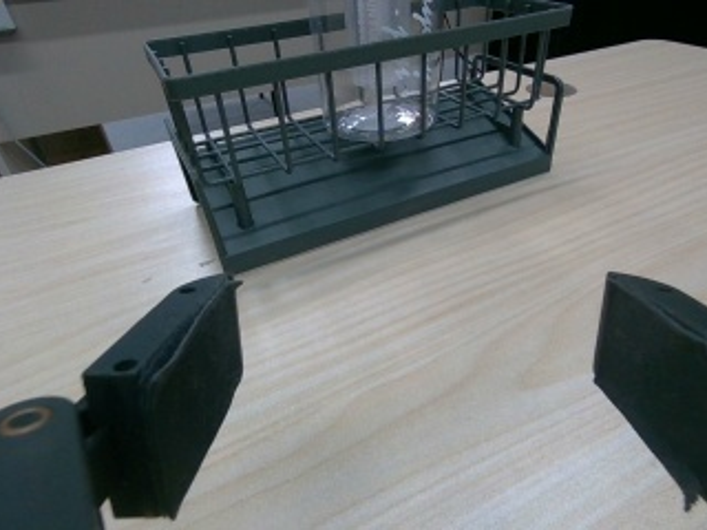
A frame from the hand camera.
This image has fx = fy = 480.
[request] Estimate how far pixel [319, 297] lies from the basket at [241, 208] in the physical scene. Measure in centimeters. A rough figure will do. Write numbers in words.
[reply] seven centimetres
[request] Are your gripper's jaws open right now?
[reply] Yes, your gripper's jaws are open with a gap between them.
[request] The basket at [241, 208] is how far from the camera (centimeters)? A rough figure will do. Write numbers in words.
[reply] twenty-seven centimetres
[request] Can you see whether pixel [129, 409] or pixel [319, 297] is farther from the camera?
[reply] pixel [319, 297]
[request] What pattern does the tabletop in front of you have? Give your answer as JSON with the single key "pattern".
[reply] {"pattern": "light wood grain"}
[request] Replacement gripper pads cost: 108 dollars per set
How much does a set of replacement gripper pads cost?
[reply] 108 dollars
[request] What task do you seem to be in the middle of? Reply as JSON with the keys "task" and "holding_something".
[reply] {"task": "possibly reaching toward the items on the table with an open gripper", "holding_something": false}
